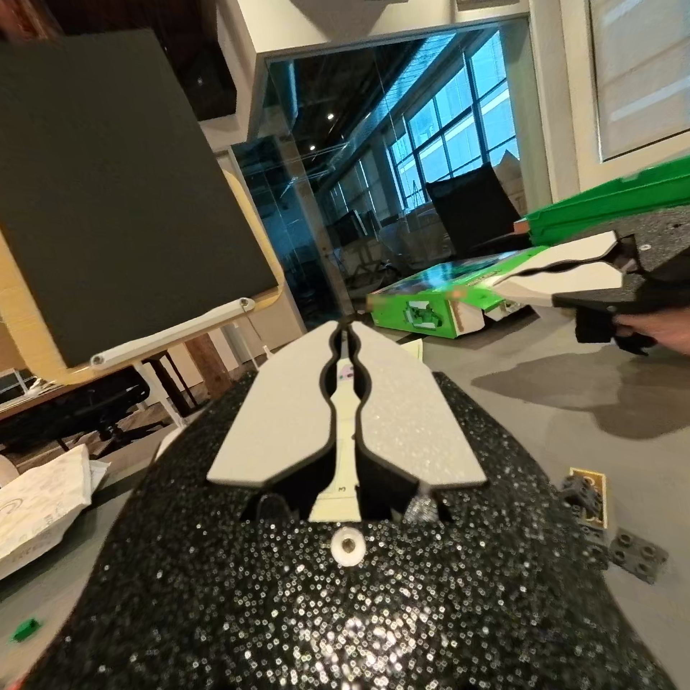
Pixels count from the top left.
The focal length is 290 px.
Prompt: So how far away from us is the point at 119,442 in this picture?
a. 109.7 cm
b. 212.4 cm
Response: b.

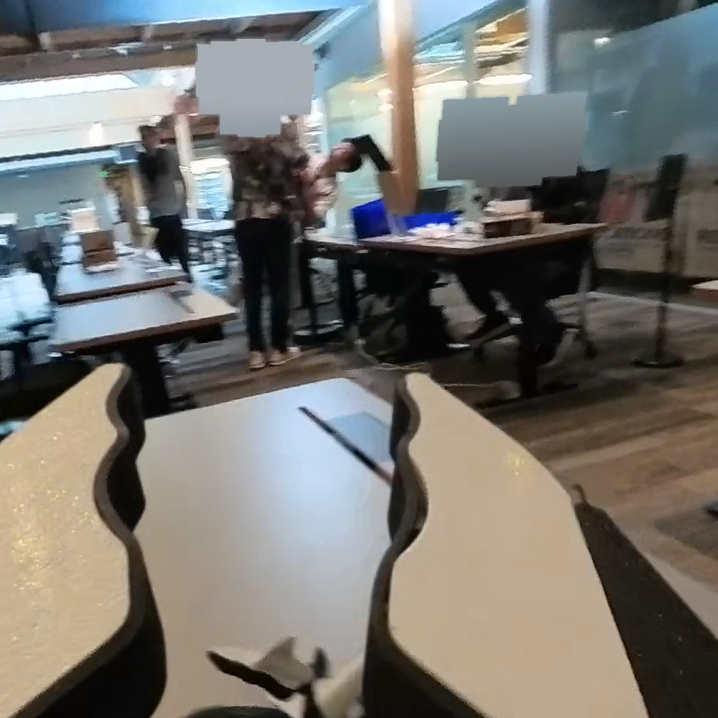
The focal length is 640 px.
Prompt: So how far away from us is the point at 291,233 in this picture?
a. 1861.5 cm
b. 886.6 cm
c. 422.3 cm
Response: c.

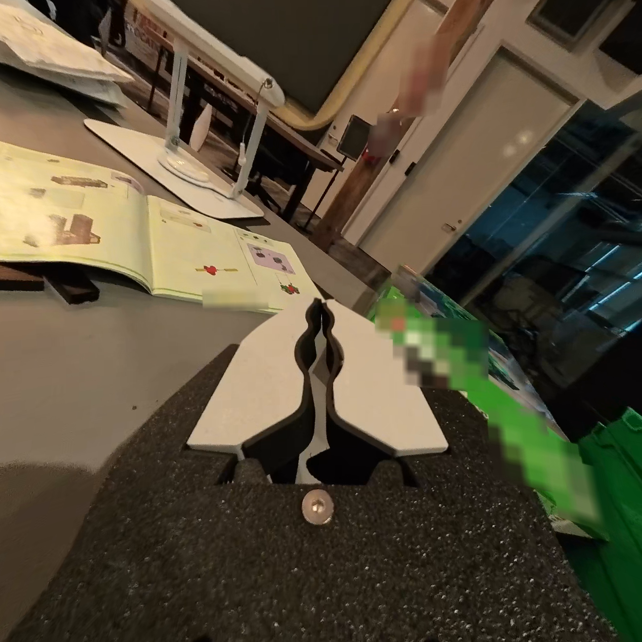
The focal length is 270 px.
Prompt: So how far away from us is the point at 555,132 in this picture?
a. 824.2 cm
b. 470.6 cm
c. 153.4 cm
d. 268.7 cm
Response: d.

